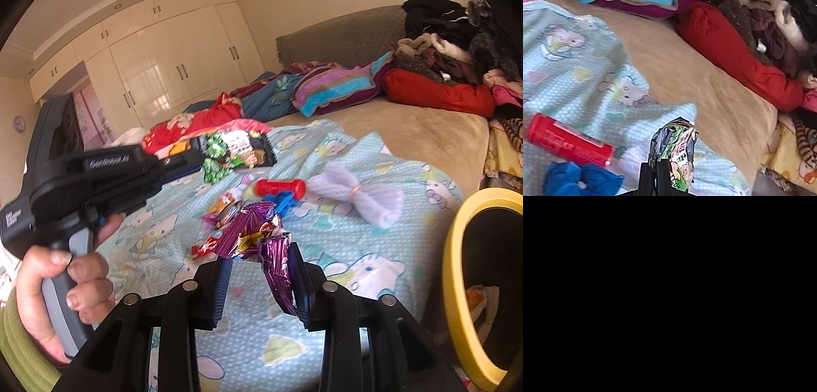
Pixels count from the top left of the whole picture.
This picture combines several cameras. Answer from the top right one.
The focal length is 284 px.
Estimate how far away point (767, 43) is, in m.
0.956
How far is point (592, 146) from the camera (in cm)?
28.4
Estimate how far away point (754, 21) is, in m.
0.905
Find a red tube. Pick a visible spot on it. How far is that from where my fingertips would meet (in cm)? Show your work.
Where the fingertips would meet: pixel (650, 179), depth ≈ 13.1 cm
Red tube: pixel (569, 139), depth ≈ 27.8 cm
Ahead = object depth - fingertip depth = 27.8 - 13.1 = 14.7 cm
Right of the fingertips ≈ -8.3 cm
Down from the fingertips ≈ 0.0 cm
Distance = √(ahead² + right² + down²) = √(14.7² + (-8.3)² + 0.0²) = 16.9 cm
